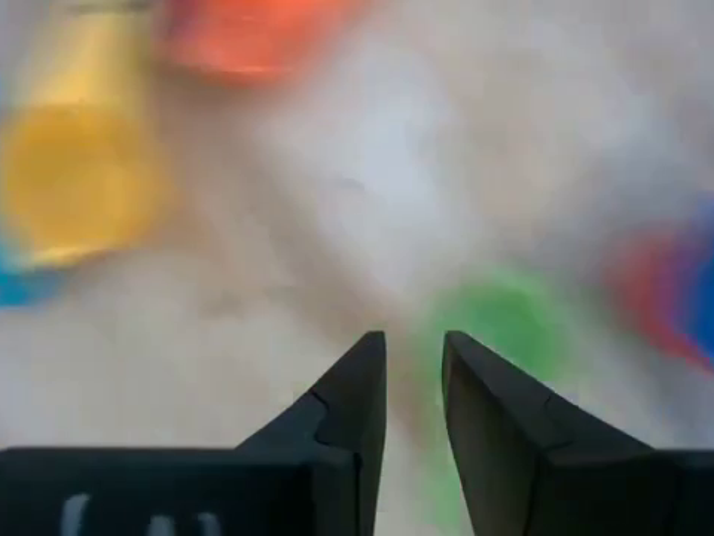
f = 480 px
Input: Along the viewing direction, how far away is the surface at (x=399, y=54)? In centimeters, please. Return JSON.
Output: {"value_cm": 28.9}
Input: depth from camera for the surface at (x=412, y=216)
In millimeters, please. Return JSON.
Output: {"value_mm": 287}
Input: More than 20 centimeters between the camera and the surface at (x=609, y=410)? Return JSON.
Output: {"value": true}
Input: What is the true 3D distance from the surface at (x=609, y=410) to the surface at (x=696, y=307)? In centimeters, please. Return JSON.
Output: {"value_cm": 8.0}
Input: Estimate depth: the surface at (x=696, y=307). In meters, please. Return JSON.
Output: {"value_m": 0.253}
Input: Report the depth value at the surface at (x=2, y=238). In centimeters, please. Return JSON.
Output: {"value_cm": 26.3}
